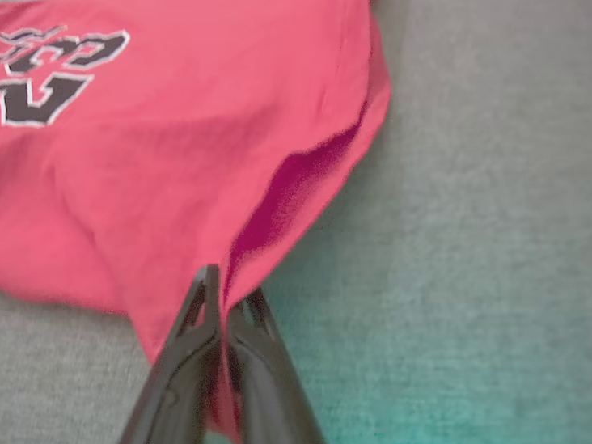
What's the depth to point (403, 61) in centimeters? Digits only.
17.0
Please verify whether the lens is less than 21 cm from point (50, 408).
yep
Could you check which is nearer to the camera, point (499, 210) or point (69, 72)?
point (499, 210)
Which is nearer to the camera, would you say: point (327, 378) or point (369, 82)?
point (327, 378)
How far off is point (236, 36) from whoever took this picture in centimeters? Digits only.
19.5
